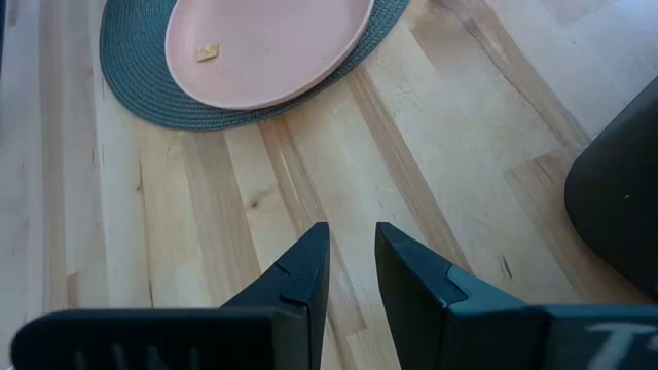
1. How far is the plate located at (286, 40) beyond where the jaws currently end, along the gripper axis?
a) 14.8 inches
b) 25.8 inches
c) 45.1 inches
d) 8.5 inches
d) 8.5 inches
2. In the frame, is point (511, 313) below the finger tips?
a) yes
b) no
a) yes
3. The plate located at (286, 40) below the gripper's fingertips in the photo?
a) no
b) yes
a) no
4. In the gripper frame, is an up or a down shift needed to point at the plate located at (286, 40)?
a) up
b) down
a) up
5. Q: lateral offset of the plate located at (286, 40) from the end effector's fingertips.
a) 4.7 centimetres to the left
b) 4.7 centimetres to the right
a) 4.7 centimetres to the left
